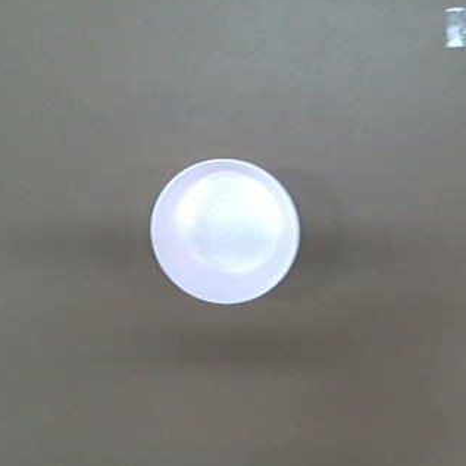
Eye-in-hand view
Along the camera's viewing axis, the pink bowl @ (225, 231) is 50.7 centimetres out.
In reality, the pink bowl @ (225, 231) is 12.4 centimetres wide.
